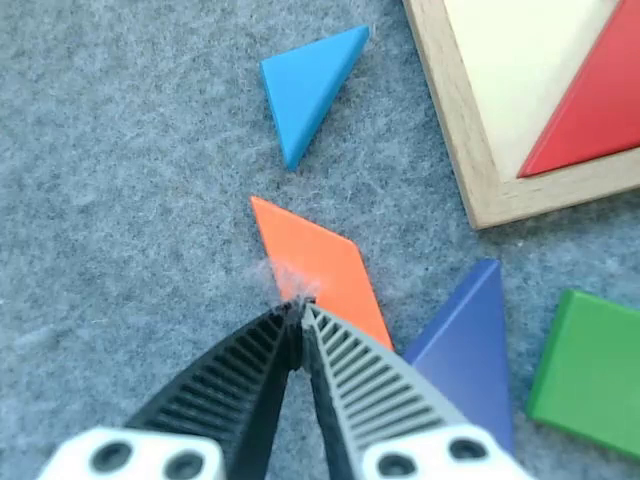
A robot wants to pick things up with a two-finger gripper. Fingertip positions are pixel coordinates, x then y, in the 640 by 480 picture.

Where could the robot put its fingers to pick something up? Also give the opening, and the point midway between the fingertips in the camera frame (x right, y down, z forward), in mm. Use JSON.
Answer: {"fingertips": [[238, 58], [366, 123]], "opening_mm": 47, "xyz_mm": [-6, -46, 141]}

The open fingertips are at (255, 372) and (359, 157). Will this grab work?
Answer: Yes

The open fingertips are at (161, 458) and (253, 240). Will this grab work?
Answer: No

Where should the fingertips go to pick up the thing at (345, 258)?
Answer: [[281, 338], [346, 196]]

